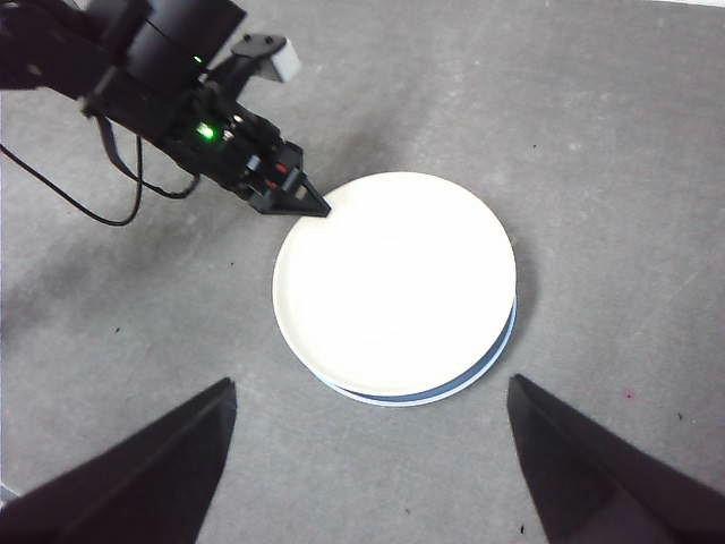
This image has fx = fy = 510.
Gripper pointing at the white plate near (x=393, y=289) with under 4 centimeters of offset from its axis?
no
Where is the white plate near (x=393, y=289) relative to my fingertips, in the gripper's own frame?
right: 1.8 centimeters; down: 10.0 centimeters; forward: 29.3 centimeters
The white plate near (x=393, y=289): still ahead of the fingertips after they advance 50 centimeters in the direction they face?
no
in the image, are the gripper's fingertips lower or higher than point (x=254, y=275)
lower
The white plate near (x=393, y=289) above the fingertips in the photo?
yes
